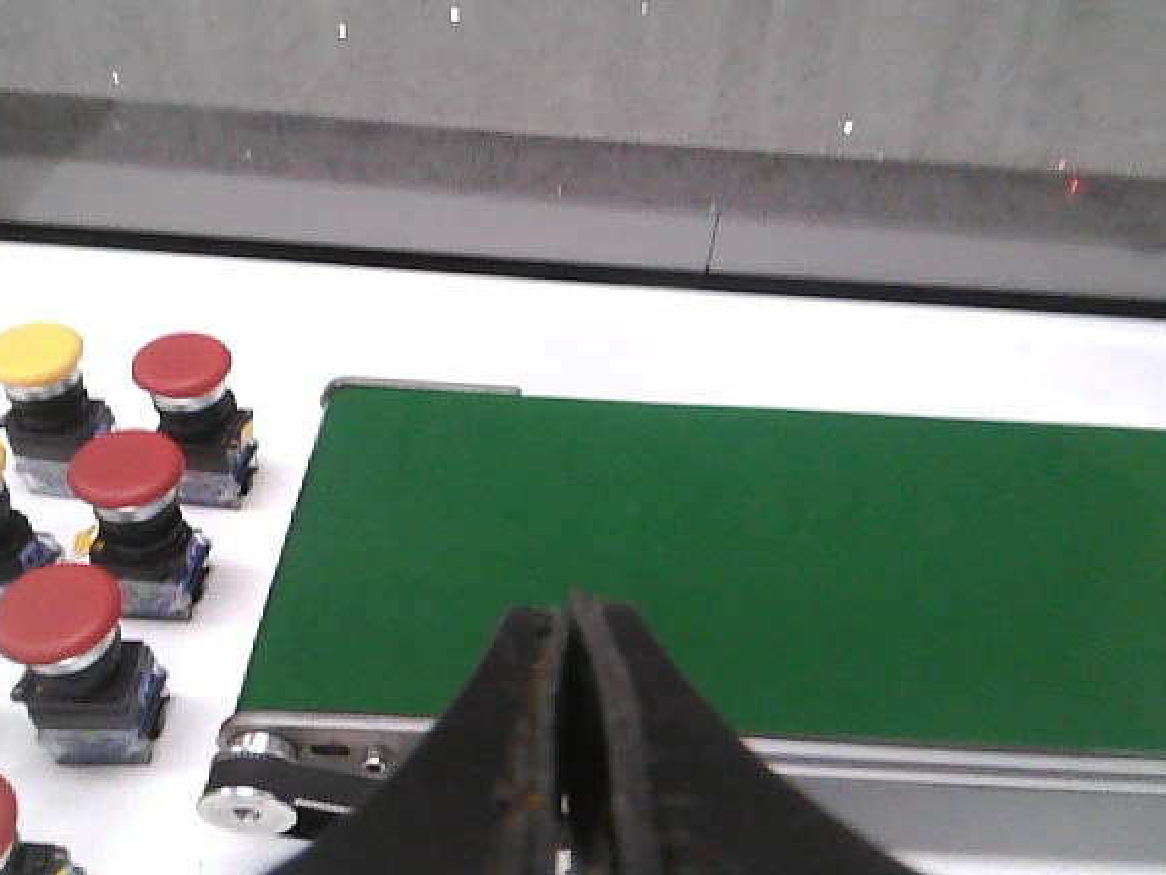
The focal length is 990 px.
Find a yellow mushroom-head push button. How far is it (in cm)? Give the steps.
Pixel: (31, 359)
Edge pixels: (2, 426), (86, 393)
Apparent size = sqrt((86 - 2)^2 + (426 - 393)^2) = 90 px
Real size: about 3.6 cm
Depth = focal length * real size / apparent size = 990 * 3.6 / 90 = 39.6 cm
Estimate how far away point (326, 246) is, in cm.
58.0
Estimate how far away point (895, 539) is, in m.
0.363
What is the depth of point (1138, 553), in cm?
36.5
